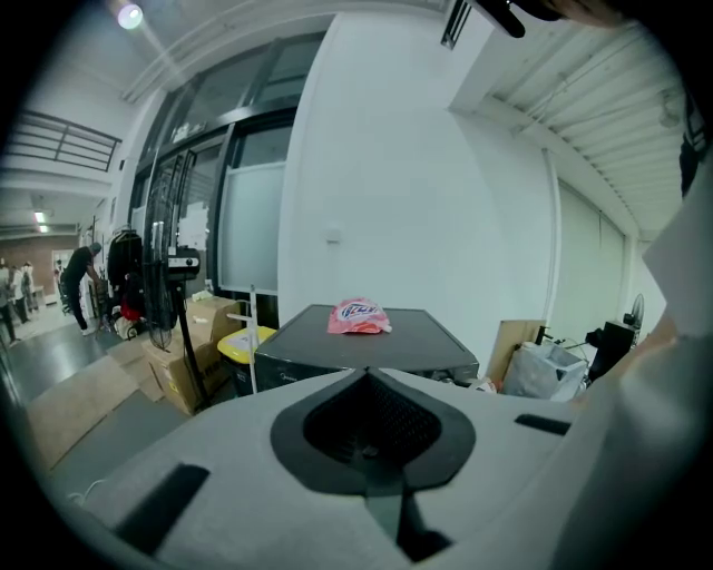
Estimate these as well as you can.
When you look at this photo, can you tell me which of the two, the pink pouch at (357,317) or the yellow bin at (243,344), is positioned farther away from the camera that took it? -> yellow bin
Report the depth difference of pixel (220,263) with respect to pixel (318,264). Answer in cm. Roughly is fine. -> 33
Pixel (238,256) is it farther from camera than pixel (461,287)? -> Yes
